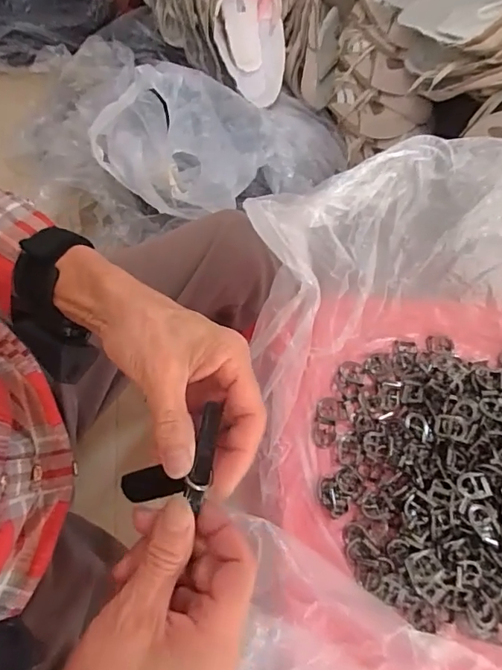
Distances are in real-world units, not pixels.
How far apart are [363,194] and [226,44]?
679mm

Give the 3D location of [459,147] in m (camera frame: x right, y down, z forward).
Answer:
(0.143, -0.139, 0.350)

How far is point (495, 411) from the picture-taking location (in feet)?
1.292

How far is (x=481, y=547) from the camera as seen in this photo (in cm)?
36.0

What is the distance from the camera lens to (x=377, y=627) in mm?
312

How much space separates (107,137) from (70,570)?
62.8cm

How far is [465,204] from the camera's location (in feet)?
1.143

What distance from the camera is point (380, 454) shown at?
0.377 m

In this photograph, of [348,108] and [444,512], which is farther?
[348,108]

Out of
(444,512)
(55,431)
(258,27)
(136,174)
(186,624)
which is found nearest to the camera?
(186,624)

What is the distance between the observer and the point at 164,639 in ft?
0.714

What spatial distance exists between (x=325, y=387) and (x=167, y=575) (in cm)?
19.4

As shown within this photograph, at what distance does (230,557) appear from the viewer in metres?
0.244

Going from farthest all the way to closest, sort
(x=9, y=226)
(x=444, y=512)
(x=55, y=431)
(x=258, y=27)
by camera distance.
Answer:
(x=258, y=27), (x=55, y=431), (x=444, y=512), (x=9, y=226)

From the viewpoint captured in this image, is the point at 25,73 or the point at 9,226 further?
the point at 25,73

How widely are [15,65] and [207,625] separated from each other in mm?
1238

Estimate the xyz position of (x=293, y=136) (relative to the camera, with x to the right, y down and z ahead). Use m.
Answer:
(0.065, -0.370, 0.846)

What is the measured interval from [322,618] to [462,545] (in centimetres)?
11.6

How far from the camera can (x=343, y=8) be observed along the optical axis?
0.901 meters

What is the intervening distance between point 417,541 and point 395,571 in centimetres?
2.5

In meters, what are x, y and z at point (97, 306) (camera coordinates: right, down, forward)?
(-0.098, -0.020, 0.278)

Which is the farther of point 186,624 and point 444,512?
point 444,512

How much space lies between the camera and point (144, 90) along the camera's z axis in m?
0.701
